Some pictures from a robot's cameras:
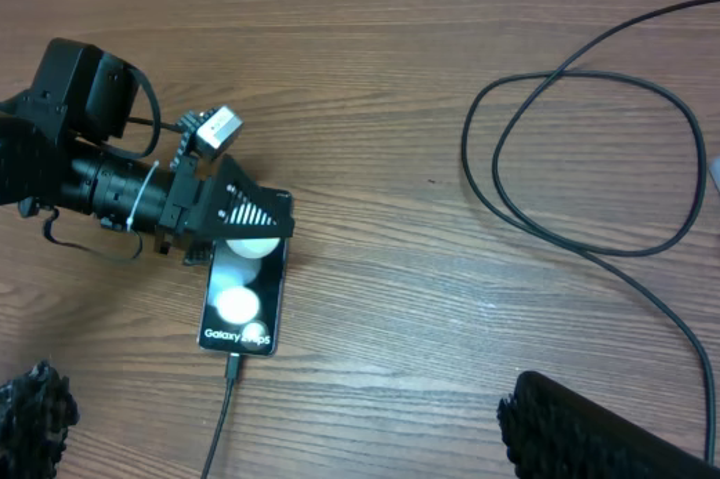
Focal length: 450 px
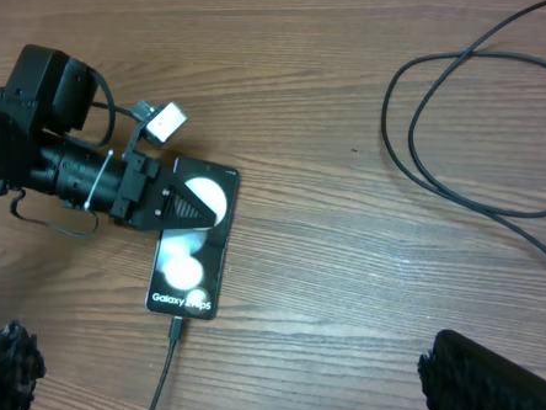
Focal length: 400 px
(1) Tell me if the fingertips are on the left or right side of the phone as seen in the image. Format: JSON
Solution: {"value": "right"}
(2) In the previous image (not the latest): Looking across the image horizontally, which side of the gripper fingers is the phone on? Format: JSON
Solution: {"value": "left"}
